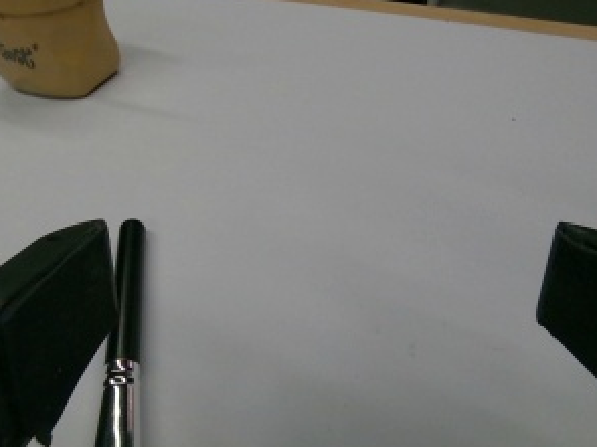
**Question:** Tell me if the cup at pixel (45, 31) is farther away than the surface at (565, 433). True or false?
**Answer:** True.

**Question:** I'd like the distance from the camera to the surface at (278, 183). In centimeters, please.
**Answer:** I'd estimate 23.4 cm.

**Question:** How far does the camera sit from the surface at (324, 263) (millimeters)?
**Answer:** 194 mm, roughly.

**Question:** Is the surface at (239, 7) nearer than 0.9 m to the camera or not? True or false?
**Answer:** True.

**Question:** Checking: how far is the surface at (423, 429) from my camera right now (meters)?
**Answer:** I'd estimate 0.144 m.

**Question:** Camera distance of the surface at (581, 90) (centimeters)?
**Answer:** Around 30.0 cm.

